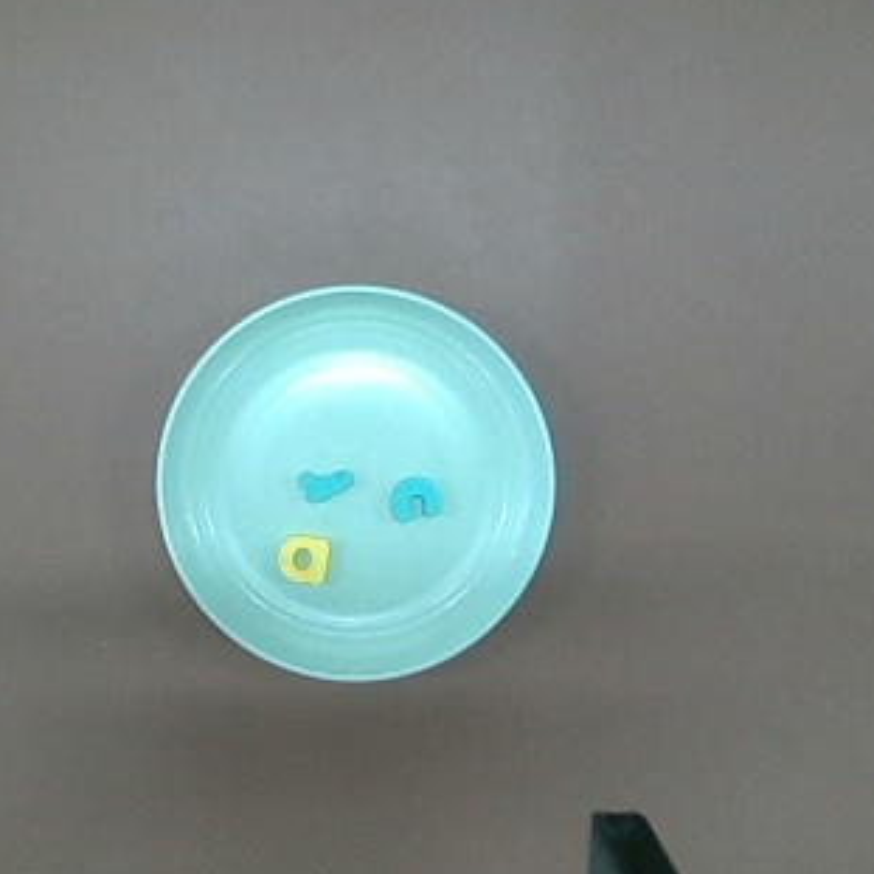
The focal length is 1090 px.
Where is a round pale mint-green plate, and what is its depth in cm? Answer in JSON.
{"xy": [372, 392], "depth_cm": 55.9}
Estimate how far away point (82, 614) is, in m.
0.572
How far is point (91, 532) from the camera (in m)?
0.569
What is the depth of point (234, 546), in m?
0.559
